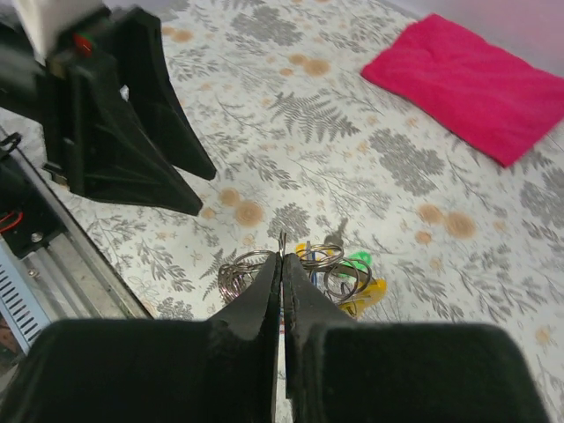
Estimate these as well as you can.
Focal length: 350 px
The distance from the camera to pixel (378, 241) is 45.8cm.
Looking through the camera, pixel (162, 397) is about 3.0cm away.
Pixel (450, 242) is farther from the camera than pixel (328, 303) by 36.4cm.
The straight-line distance between pixel (378, 241) and pixel (450, 242) is 9.5cm.
